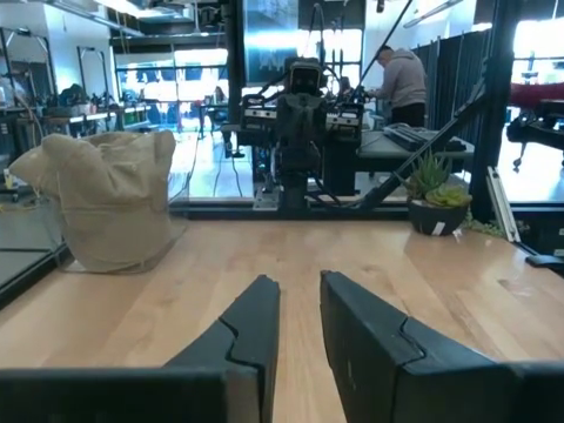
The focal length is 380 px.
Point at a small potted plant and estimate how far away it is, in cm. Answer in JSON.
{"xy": [438, 199], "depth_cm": 65.6}
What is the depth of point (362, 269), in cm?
54.8
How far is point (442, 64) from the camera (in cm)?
401.7
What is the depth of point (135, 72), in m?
4.503
